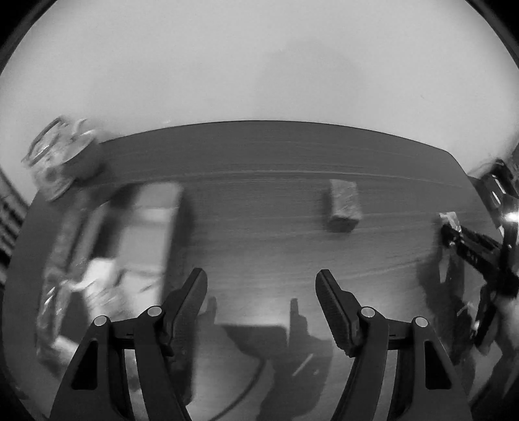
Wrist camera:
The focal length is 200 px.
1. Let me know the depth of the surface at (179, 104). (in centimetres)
31.7 centimeters from the camera.
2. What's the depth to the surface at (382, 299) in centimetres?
The depth is 17.1 centimeters.
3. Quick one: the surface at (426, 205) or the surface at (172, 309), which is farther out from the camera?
Probably the surface at (426, 205).
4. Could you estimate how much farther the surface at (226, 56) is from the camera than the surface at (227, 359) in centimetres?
11.4 centimeters.
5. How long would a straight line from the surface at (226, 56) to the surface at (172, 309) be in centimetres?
That's roughly 36.1 centimeters.
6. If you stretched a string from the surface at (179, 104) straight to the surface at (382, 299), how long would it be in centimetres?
Looks like 44.4 centimeters.
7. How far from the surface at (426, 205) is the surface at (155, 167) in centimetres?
Around 45.7 centimeters, point to point.
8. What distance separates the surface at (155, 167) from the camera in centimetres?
It's about 28.0 centimeters away.
